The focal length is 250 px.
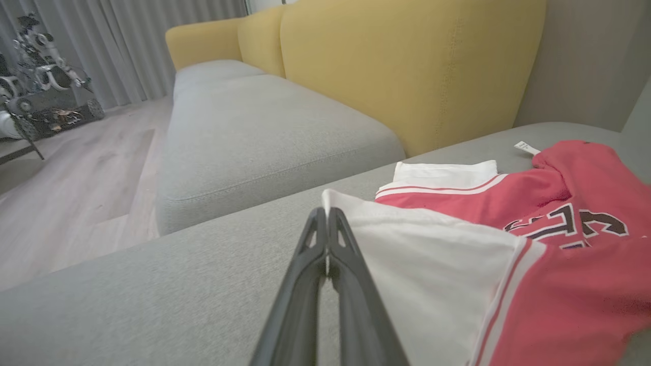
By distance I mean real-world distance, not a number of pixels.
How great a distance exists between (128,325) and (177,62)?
268.2cm

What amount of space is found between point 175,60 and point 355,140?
8.052ft

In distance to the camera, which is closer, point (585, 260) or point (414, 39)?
point (585, 260)

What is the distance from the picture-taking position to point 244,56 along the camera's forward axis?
2.137 m

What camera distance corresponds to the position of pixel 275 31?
1315mm

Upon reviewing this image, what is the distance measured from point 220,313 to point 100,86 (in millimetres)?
3613

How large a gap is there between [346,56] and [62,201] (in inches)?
56.49

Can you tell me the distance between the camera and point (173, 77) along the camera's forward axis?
2880 millimetres

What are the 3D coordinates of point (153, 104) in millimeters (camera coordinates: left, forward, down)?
(1828, 2580, -944)

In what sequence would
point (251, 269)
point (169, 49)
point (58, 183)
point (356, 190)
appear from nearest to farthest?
point (251, 269)
point (356, 190)
point (58, 183)
point (169, 49)

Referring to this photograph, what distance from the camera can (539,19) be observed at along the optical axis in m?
0.508

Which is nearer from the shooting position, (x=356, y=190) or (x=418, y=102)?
(x=356, y=190)

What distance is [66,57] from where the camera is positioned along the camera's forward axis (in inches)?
93.23

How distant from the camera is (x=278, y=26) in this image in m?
1.284

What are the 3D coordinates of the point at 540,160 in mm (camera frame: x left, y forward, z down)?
(-282, 316, -43)

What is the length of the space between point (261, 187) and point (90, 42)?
3.382 meters

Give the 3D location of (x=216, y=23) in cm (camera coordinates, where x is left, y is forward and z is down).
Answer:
(98.7, 220.1, -155.1)

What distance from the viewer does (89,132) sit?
201.0 cm

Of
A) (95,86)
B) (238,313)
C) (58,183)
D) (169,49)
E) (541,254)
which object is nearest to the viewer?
(541,254)

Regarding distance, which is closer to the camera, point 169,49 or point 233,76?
point 233,76

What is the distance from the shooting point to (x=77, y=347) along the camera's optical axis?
0.614 feet

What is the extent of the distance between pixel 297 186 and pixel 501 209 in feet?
1.121

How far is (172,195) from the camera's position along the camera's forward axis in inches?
17.55
